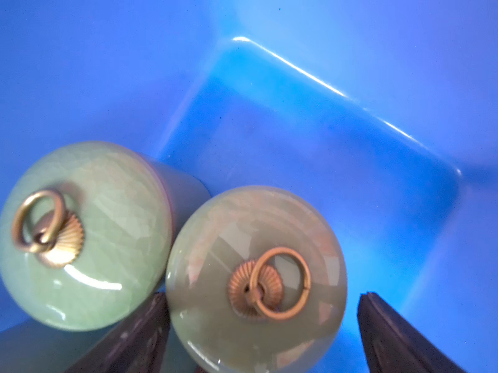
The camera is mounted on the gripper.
teleop check: sideways distance from claw to the green glazed tea canister at (99,207)? No need to be exact. Say it as you would aloud. Left: seven centimetres
Operator here: in the gripper camera, should I jog up or down to aim at the green glazed tea canister at (99,207)? Up
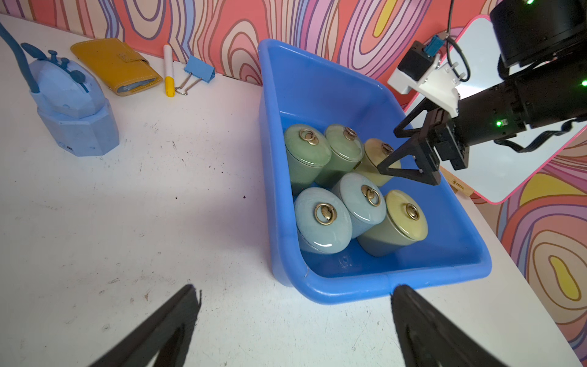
teleop check: sideways distance from claw to the blue basket at (316,93)? No need to be exact. Say it as you would aloud. Right: five centimetres
Operator here: in the gripper camera, should I jog up or down to aim at the yellow cap at (170,84)? Up
